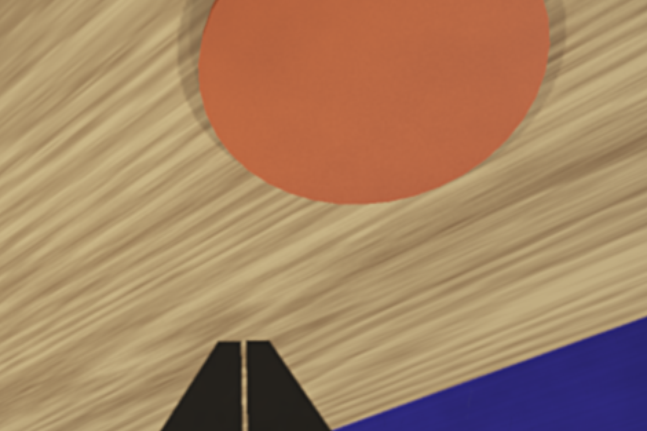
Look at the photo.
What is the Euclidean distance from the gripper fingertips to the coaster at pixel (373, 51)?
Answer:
~111mm
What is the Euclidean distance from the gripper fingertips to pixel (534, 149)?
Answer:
~149mm
